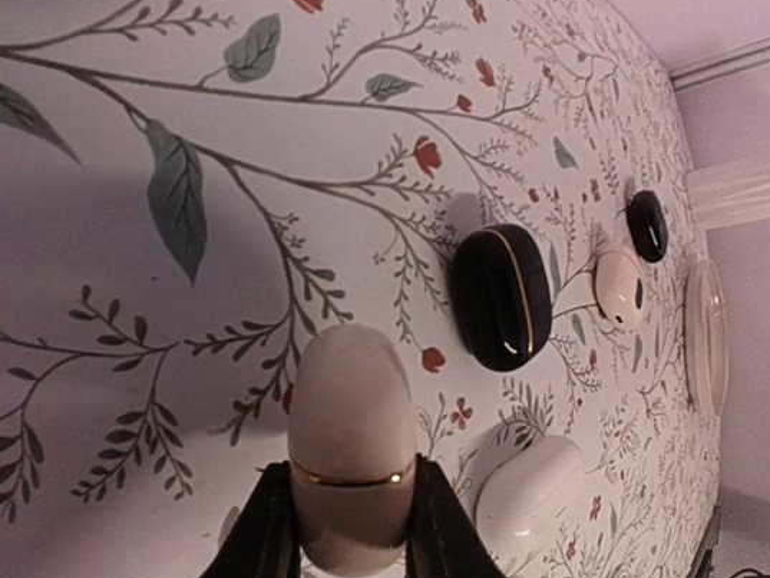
Am I to the right of the small black case at pixel [496, 274], meaning I should slide left? Answer yes or no. No.
How far is the small black case at pixel [496, 274] in front of your fingers, counting only the direction they point? 3.0 inches.
